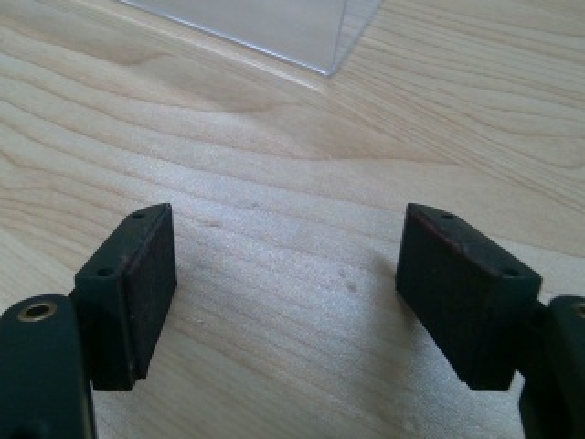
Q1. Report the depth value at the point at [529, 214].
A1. 0.130 m

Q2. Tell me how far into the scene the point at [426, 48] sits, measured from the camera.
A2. 0.162 m

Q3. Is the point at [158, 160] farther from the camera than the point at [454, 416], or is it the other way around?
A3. the point at [158, 160]

